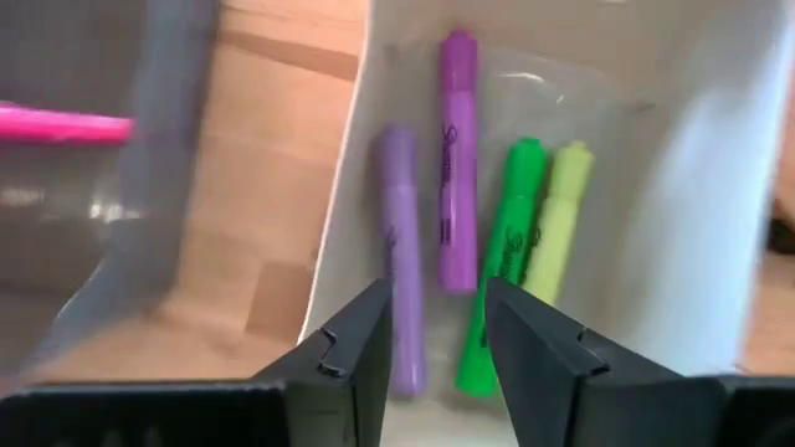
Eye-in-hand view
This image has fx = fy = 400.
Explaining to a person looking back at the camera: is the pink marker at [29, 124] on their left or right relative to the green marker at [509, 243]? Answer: Right
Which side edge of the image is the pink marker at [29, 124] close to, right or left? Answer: Left
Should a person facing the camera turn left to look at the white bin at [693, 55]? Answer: Yes
